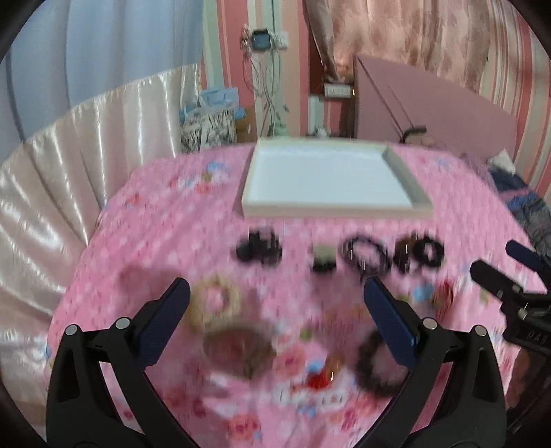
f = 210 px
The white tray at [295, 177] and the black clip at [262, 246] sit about 20 cm from each other.
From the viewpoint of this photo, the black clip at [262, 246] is 25 cm away.
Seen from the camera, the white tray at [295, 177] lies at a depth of 40 cm.
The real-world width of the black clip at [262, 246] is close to 4 cm.
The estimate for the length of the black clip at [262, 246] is 5 cm.
